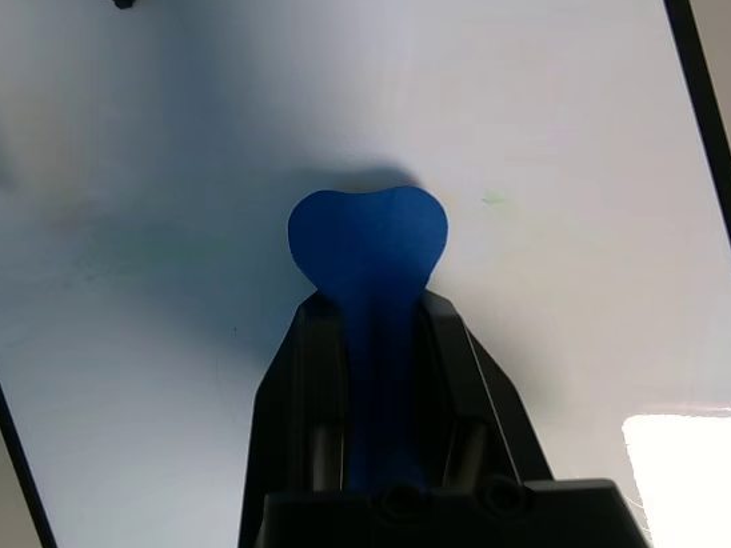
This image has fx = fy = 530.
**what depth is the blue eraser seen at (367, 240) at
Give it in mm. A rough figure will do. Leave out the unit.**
127

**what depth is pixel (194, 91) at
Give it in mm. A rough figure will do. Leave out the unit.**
147

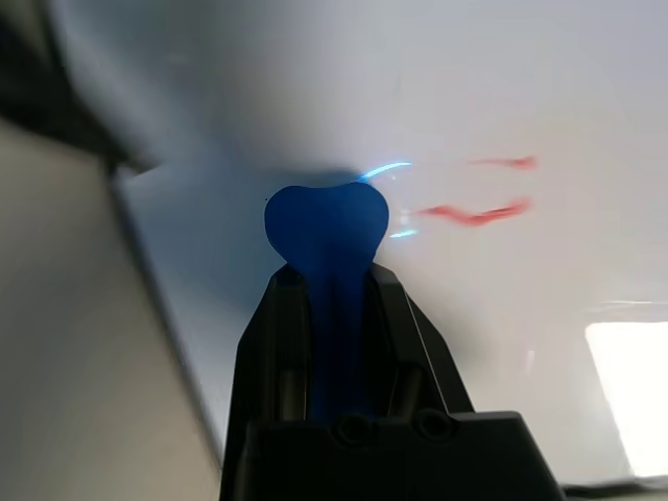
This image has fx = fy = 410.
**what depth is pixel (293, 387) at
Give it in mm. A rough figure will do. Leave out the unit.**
86

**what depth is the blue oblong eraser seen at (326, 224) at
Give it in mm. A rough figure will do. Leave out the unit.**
126

